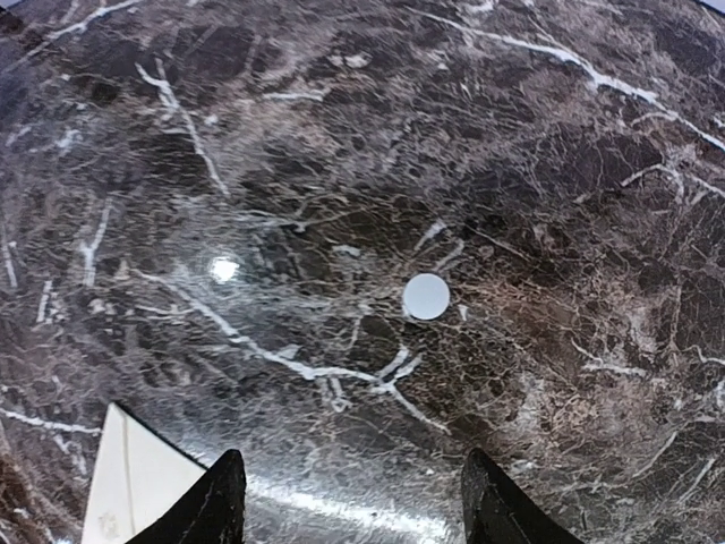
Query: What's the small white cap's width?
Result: roughly 1 inch
